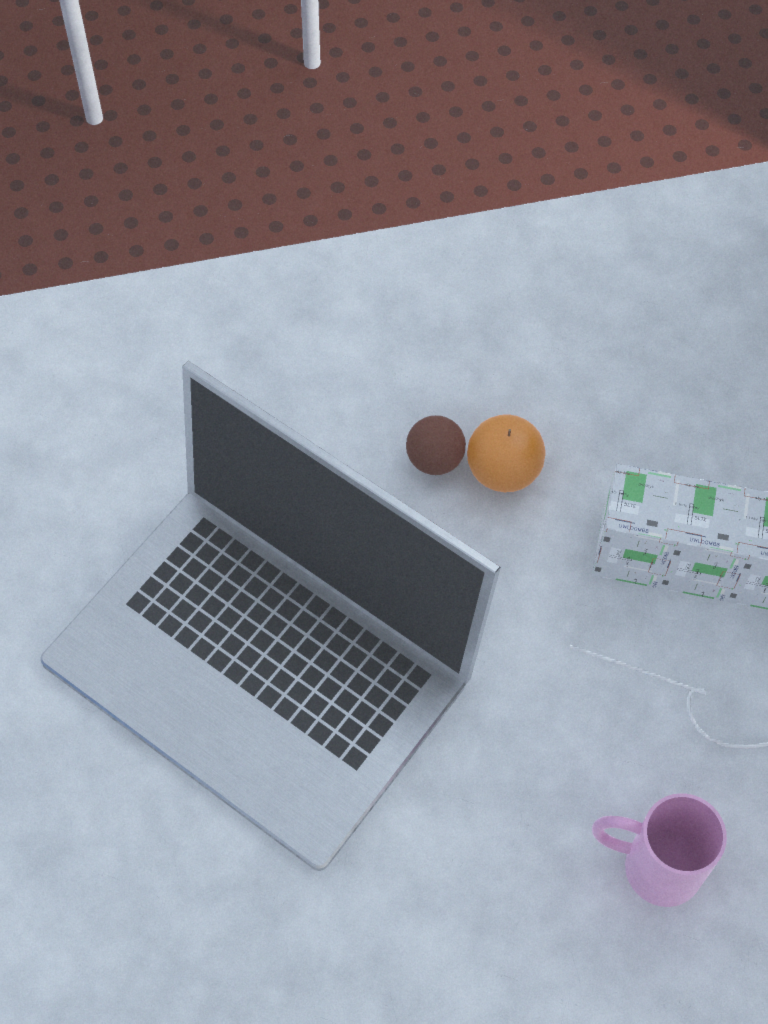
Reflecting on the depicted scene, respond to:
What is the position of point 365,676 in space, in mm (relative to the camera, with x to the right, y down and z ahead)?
(-16, 147, 1473)

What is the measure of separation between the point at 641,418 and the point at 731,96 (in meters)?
1.36

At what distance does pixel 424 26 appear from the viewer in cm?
284.5

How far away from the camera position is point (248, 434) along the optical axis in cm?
140.1

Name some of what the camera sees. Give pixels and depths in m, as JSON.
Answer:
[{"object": "laptop", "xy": [281, 628], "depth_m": 1.492}, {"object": "mug", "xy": [674, 841], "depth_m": 1.415}]

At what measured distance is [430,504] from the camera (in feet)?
5.14

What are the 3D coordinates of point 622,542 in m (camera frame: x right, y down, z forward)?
(0.211, 0.027, 1.463)

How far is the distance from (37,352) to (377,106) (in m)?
1.28

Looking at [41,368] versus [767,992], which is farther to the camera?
[41,368]

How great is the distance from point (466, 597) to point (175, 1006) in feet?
1.35

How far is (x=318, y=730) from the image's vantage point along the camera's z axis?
4.752 ft

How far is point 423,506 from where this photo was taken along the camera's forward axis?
5.135 feet

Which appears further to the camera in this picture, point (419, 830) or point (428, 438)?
point (428, 438)

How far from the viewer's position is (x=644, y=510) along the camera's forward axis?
1455mm

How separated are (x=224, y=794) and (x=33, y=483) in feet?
1.20

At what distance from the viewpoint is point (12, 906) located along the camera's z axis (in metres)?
1.39

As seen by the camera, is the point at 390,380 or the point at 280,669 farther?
the point at 390,380

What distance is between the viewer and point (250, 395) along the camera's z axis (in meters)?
1.62
